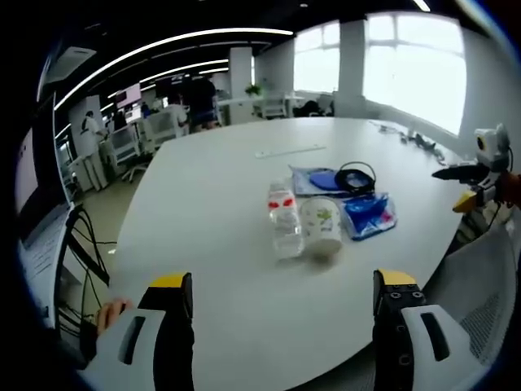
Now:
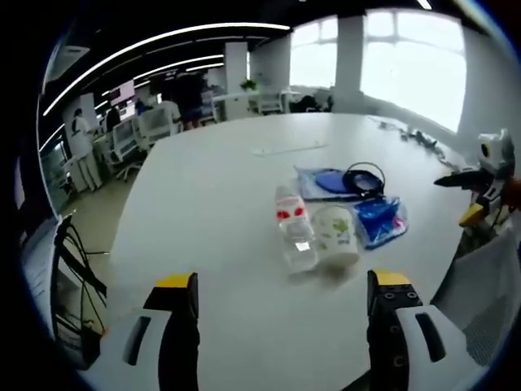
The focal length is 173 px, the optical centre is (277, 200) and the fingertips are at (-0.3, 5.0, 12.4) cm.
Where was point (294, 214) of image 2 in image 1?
[282, 204]
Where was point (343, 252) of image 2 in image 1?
[325, 239]
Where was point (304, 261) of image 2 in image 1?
[289, 246]
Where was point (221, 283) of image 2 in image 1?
[215, 270]
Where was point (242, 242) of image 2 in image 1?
[237, 232]
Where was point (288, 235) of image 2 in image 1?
[277, 225]
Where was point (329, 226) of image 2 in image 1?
[313, 215]
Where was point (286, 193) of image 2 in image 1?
[278, 188]
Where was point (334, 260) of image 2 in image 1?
[318, 247]
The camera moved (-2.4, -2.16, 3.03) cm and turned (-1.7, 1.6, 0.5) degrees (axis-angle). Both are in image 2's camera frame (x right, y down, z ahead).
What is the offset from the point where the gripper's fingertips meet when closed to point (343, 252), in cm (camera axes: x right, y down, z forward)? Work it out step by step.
Match in image 1: (325, 239)
Lens distortion: too large to triangulate
Depth by eye ≈ 21.0 cm
Right of the camera ≈ 8.8 cm
Down from the camera ≈ 6.9 cm
From the fingertips = (right, down, depth) − fingertips = (8.8, 6.9, 21.0) − (-0.3, 5.0, 12.4) = (9.1, 1.9, 8.6) cm
Would the fingertips close on that exact spot? no
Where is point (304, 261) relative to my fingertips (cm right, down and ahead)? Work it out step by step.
Match in image 1: (289, 246)
Lens distortion: small
Corrected for the turn = (289, 246) rotated by (1.7, -1.6, -0.5) degrees = (284, 240)
Parallax in y = 240 − 261 = -21 px
Pixels from centre = 240 − 200 = 40 px
Depth = (focal length × move down − pixels from centre × move ahead) / parallax = (173 × (-2.16) − 40 × 3.03) / (-21) = (-373.68 − 121.2) / (-21) = -494.88 / (-21) = 23.6 cm
Right of the camera ≈ 3.8 cm
Down from the camera ≈ 8.7 cm
From the fingertips = (right, down, depth) − fingertips = (3.8, 8.7, 23.6) − (-0.3, 5.0, 12.4) = (4.1, 3.7, 11.2) cm
Would the fingertips close on that exact spot? no
